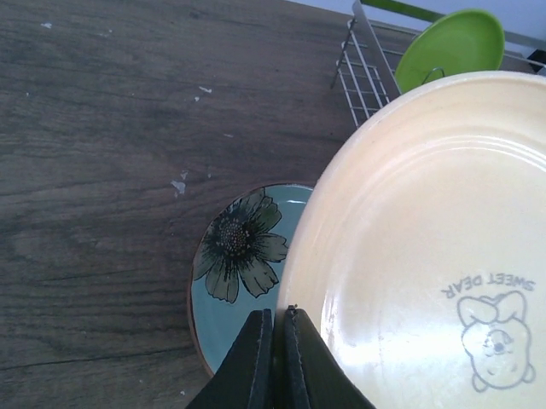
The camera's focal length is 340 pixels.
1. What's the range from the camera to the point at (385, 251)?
Estimated at 12.6 centimetres.
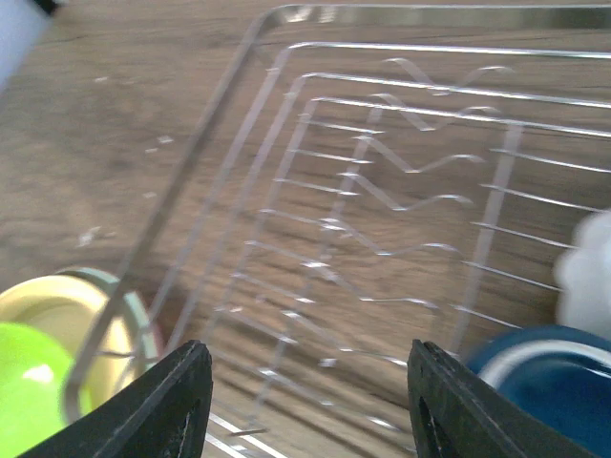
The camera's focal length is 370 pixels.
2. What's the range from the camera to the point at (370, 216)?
Estimated at 31.3 centimetres.
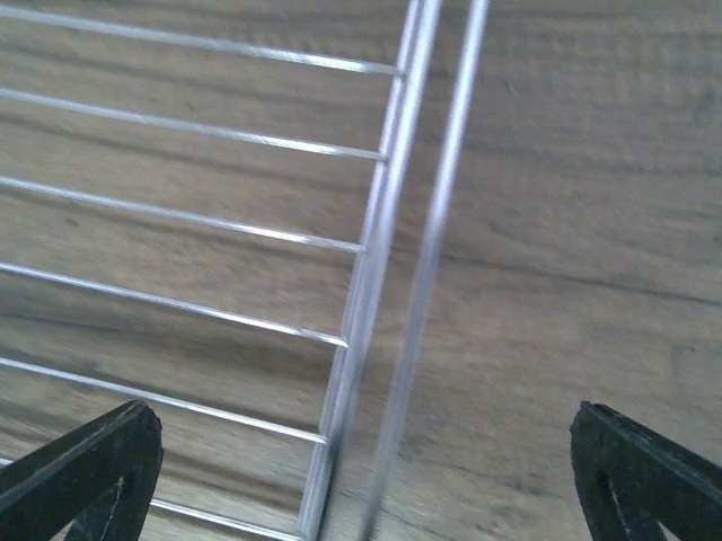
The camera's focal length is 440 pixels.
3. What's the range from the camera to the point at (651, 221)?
Estimated at 15.6 centimetres.
